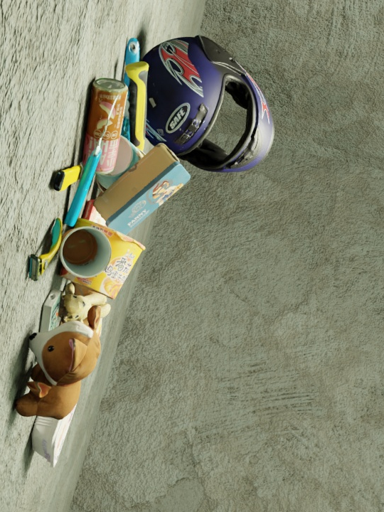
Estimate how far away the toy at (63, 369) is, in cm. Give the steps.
Edge pixels: (91, 307), (65, 416)
Real size across the line of sight: about 18.2 cm
Size in the image = sqrt((91 - 65)^2 + (416 - 307)^2) = 112 px
Focal length: about 650 px
Distance from the camera = focal length * real size / size in the image = 650 * 18.2 / 112 = 105.6 cm
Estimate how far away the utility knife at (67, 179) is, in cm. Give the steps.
Edge pixels: (49, 183), (80, 173)
Real size across the line of sight: about 5.0 cm
Size in the image = sqrt((80 - 49)^2 + (183 - 173)^2) = 33 px
Distance from the camera = focal length * real size / size in the image = 650 * 5.0 / 33 = 98.5 cm
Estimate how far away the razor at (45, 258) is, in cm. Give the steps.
Edge pixels: (63, 223), (28, 277)
Real size across the line of sight: about 9.5 cm
Size in the image = sqrt((63 - 28)^2 + (277 - 223)^2) = 64 px
Distance from the camera = focal length * real size / size in the image = 650 * 9.5 / 64 = 96.5 cm
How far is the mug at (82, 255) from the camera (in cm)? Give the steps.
Edge pixels: (59, 252), (111, 252)
Real size across the line of sight: about 8.3 cm
Size in the image = 111 - 59 = 52 px
Distance from the camera = focal length * real size / size in the image = 650 * 8.3 / 52 = 103.8 cm
